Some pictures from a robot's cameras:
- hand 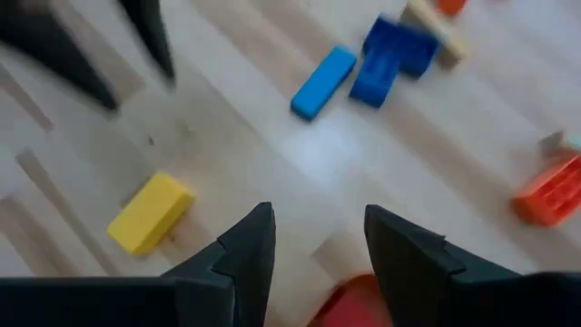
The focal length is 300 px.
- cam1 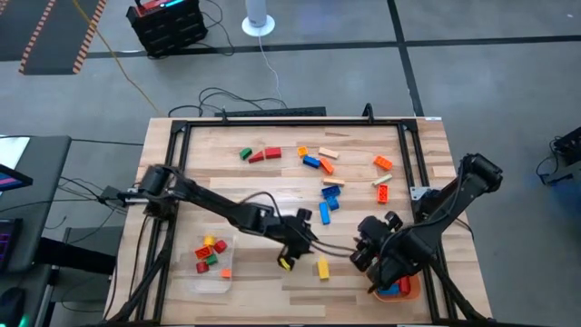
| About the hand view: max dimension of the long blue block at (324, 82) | 7.8 centimeters. |
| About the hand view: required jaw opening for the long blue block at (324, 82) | 2.7 centimeters. |
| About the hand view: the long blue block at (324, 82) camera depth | 27.1 centimeters. |
